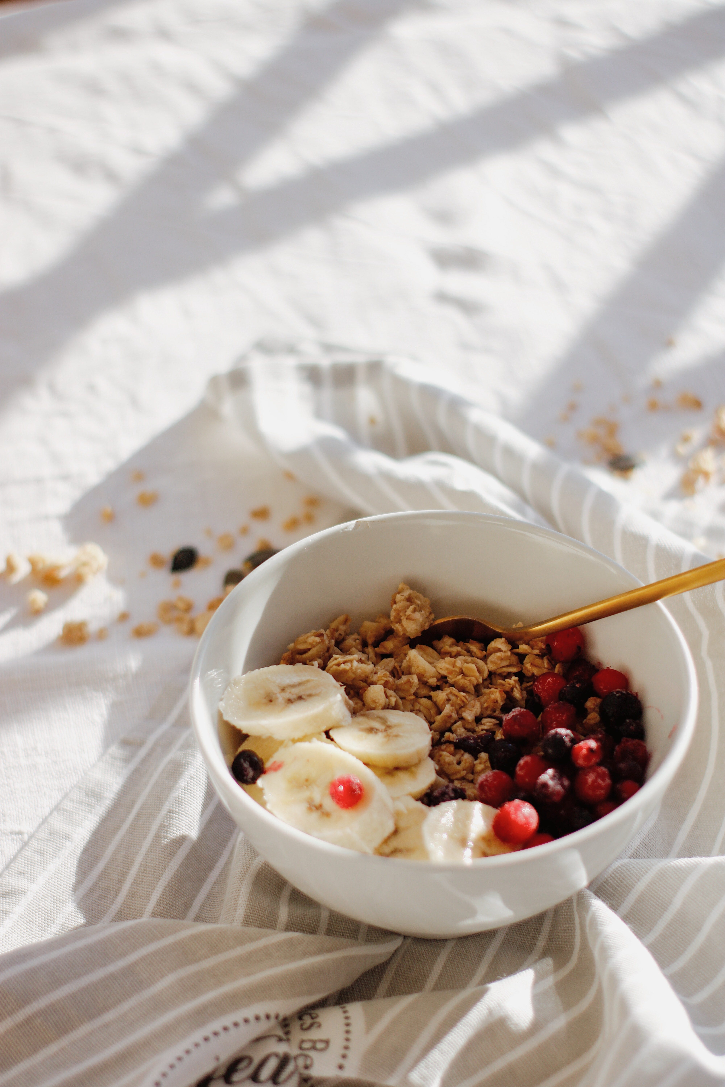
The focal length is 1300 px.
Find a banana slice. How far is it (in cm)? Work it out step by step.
Position in the image: (285, 702)
Opposite edges: (220, 702), (348, 702)
Size in pixels = 348 − 220 = 128 px
Physical size ≈ 3.7 cm
Depth = focal length × physical size ÷ size in pixels = 1300 × 3.7 ÷ 128 = 37.6 cm
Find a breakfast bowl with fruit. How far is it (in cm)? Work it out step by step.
Position in the image: (438, 720)
Opposite edges: (195, 702), (690, 733)
Size in pixels = √((690 − 195)² + (733 − 702)²) = 496 px
Physical size ≈ 14.4 cm
Depth = focal length × physical size ÷ size in pixels = 1300 × 14.4 ÷ 496 = 37.7 cm
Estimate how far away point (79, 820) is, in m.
0.421
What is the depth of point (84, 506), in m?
0.538
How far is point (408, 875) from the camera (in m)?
0.324
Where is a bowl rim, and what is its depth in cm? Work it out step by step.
Position in the image: (480, 862)
Opposite edges: (189, 701), (694, 714)
Size in pixels = √((694 − 189)² + (714 − 701)²) = 505 px
Physical size ≈ 13.3 cm
Depth = focal length × physical size ÷ size in pixels = 1300 × 13.3 ÷ 505 = 34.2 cm
